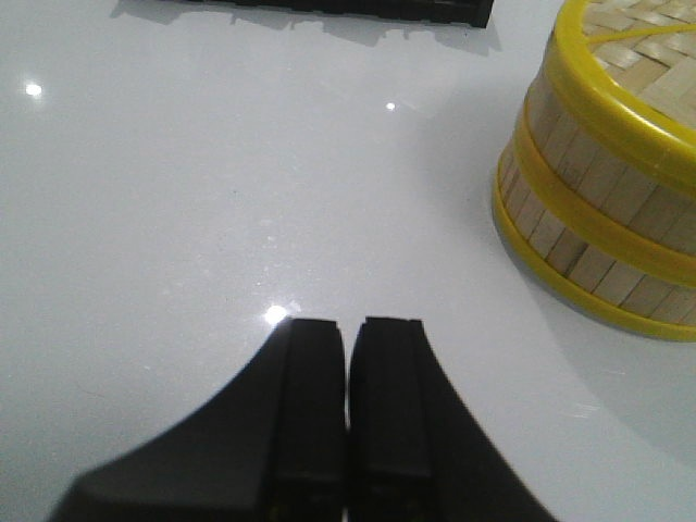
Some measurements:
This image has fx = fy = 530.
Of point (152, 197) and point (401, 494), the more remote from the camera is point (152, 197).
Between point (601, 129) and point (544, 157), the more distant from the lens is point (544, 157).
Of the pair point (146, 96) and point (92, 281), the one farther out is point (146, 96).
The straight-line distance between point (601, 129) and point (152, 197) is 0.299 metres.
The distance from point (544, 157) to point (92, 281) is 0.297 metres.
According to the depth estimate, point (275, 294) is 0.347 metres from the camera.
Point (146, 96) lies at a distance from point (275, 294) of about 0.240 metres.
